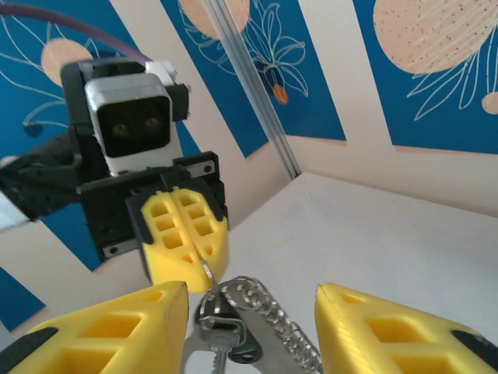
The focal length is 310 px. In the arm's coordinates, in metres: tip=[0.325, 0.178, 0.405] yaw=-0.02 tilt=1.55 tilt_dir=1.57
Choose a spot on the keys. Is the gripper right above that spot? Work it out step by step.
Keys: at (224, 344)
Going straight down, the gripper lands: below the image
Error right in the image ≈ -0.050 m
Error up in the image ≈ 0.043 m
Image right, in the arm's axes = (cos(yaw), sin(yaw)) = (cos(-0.02), sin(-0.02)) = (1.000, -0.020)
Image up, in the arm's axes = (-sin(yaw), cos(yaw)) = (0.020, 1.000)
Move = error right × image right + error up × image up = -0.050 × (1.000, -0.020) + 0.043 × (0.020, 1.000) = (-0.049, 0.044) m
New position = tip + move = (0.325, 0.178) + (-0.049, 0.044) = (0.276, 0.222) m
Distance to move = √((-0.049)² + 0.044²) = 0.066 m
Lined up (within 0.02 m)? 0.066 ≥ 0.02, so no
